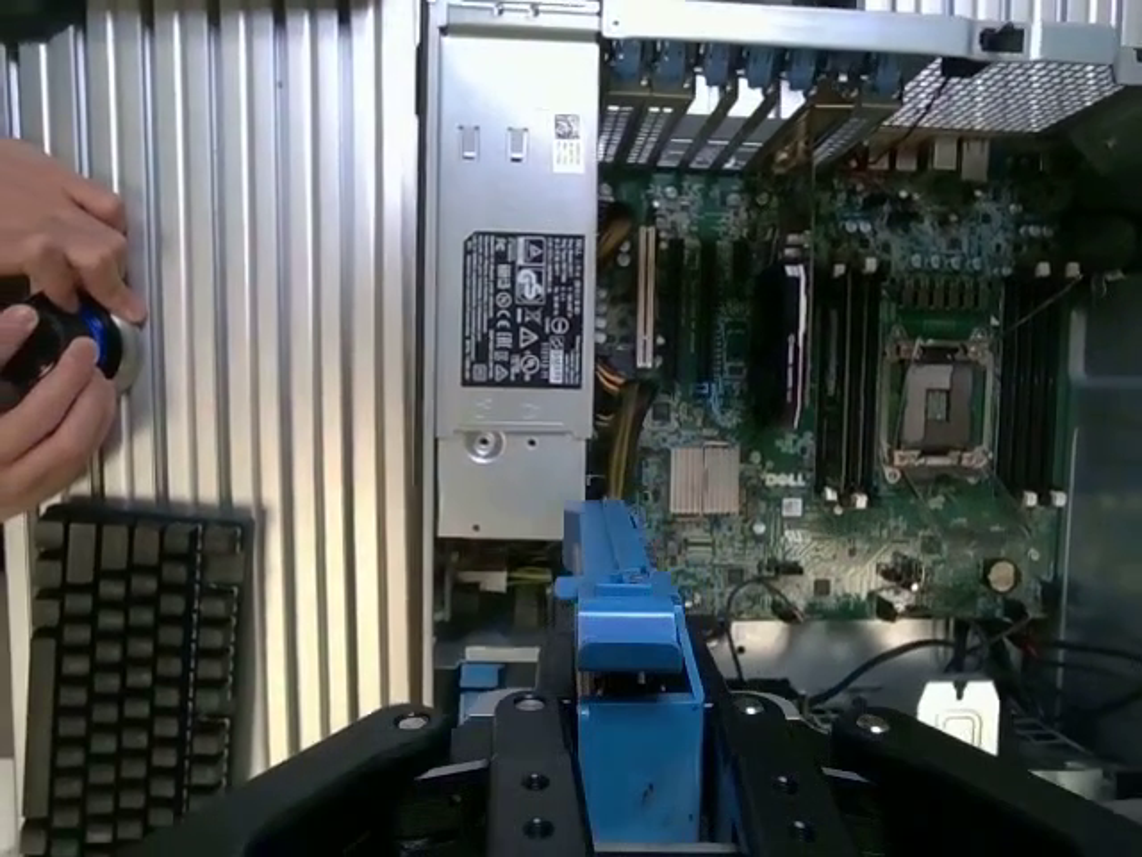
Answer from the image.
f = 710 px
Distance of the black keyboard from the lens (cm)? 42.4
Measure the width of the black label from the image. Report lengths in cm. 4.9
